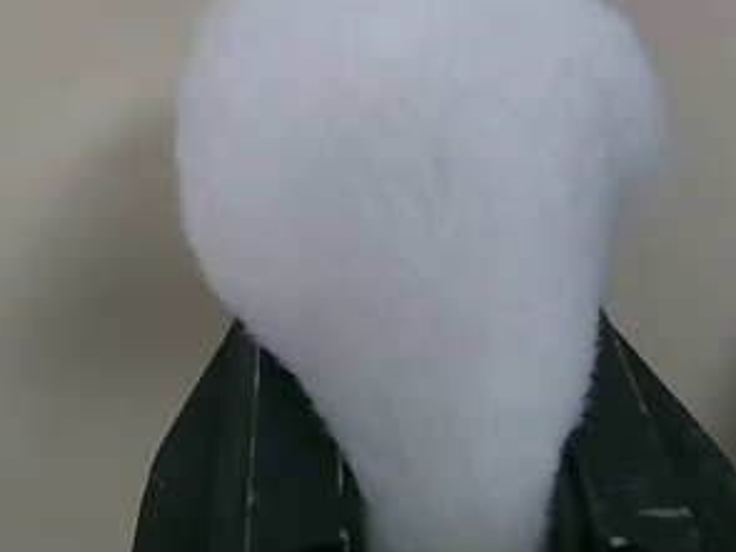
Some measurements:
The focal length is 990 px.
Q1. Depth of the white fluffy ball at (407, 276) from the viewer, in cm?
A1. 6.3cm

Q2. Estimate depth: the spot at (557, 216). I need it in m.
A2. 0.065m

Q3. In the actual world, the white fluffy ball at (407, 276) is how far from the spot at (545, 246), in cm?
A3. 0.9cm

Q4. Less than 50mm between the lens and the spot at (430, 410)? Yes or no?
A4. no

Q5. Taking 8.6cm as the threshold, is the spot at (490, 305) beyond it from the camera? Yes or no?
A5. no

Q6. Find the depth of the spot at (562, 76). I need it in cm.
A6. 6.8cm

